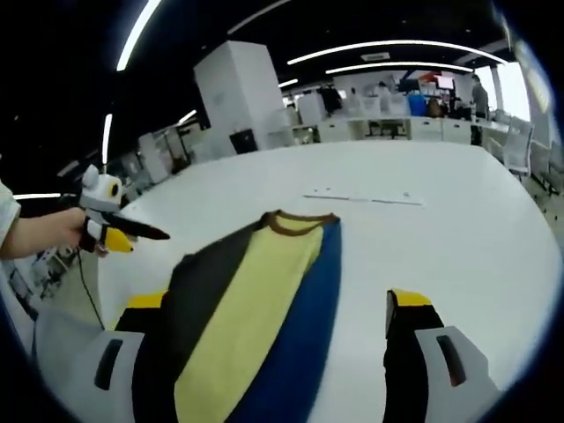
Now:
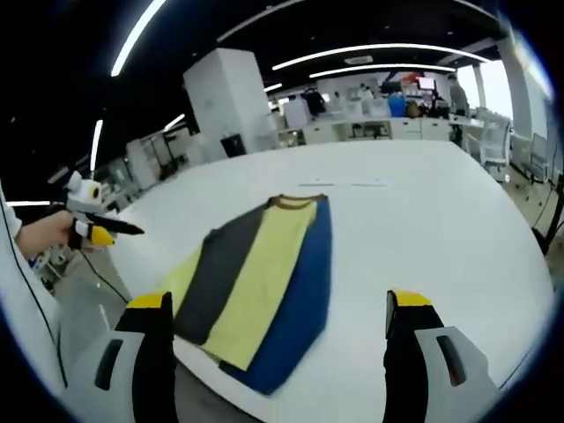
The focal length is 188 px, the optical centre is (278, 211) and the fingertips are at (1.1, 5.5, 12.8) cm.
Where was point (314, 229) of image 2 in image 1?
[317, 263]
